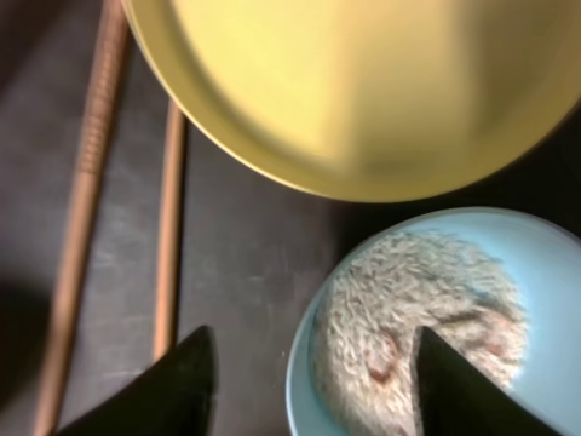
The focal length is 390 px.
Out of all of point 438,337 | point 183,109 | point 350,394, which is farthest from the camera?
point 350,394

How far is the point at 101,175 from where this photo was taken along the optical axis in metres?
0.166

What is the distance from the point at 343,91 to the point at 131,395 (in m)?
0.132

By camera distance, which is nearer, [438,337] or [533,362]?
[438,337]

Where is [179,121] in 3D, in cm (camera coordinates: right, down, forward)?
(-4.5, -3.9, 16.2)

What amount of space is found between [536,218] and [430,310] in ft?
0.210

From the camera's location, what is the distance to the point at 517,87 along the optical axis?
0.155 m

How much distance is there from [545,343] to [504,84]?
10.9cm

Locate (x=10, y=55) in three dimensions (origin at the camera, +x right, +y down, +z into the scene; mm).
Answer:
(-111, -64, 160)

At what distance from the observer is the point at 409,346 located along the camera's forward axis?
0.164 metres

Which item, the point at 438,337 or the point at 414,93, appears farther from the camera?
the point at 414,93

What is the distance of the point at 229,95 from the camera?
6.15 inches

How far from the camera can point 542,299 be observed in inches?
6.06

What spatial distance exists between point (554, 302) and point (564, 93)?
0.082 metres

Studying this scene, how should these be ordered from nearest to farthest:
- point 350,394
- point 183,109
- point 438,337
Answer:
1. point 438,337
2. point 183,109
3. point 350,394

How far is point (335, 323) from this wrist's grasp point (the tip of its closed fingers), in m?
0.070

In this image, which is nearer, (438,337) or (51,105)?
(438,337)

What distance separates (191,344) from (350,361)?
96mm

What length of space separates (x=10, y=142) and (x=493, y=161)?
19.5 cm

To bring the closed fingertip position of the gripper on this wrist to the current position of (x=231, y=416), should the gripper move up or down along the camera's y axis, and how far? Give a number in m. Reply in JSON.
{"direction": "down", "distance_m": 0.056}

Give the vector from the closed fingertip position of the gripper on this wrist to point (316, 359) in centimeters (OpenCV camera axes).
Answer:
(0.7, 2.5, 7.0)

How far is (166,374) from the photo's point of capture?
2.95 inches

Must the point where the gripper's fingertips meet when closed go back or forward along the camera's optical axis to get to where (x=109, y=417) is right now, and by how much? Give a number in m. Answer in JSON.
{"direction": "back", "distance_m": 0.032}

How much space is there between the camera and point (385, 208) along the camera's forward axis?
16.8cm

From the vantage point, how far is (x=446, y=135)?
160 millimetres

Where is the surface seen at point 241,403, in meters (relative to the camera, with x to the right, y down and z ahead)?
(-0.022, 0.085, 0.180)

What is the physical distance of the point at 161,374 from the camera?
7.5 cm
